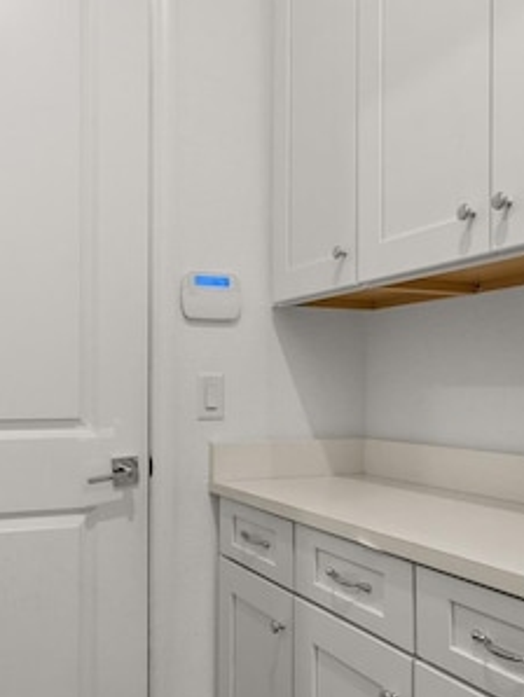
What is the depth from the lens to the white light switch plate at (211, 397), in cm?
184.7
